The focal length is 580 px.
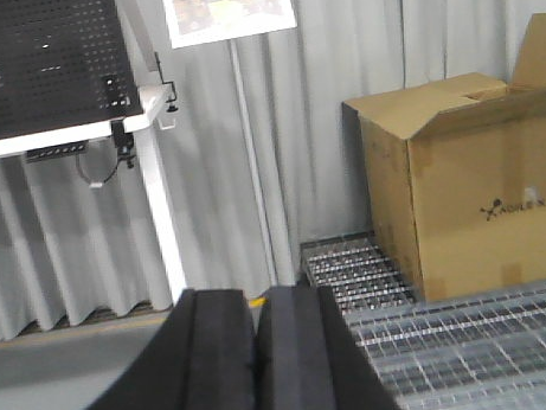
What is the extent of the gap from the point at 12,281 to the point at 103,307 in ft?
1.083

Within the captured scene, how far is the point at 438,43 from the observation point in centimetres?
200.5

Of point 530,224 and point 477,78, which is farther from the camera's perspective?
point 477,78

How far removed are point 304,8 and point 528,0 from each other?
2.353 feet

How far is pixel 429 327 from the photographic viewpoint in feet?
5.050

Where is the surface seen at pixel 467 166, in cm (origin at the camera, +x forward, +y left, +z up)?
(145.1, -47.6, 9.5)

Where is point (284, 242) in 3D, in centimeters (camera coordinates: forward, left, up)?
(208.8, -4.2, -13.2)

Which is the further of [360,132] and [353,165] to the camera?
[353,165]

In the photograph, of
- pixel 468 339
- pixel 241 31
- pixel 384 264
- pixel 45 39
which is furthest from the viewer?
pixel 384 264

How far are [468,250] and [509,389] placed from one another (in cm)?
33.9

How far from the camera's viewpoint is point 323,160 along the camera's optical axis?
2.091m

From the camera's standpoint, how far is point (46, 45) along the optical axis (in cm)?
119.1

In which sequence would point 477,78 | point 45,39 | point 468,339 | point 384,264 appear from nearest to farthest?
1. point 45,39
2. point 468,339
3. point 384,264
4. point 477,78

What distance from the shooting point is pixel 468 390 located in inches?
54.20

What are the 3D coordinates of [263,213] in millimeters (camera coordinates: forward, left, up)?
(1594, 26, -24)

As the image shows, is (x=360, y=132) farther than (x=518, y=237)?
Yes

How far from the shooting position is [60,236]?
201.9cm

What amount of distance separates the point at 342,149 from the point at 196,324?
201.3cm

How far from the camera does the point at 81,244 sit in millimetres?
2044

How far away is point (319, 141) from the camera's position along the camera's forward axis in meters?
2.065

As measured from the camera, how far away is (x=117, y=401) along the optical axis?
8.1 cm

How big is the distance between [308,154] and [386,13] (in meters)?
0.542

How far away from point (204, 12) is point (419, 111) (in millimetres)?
683
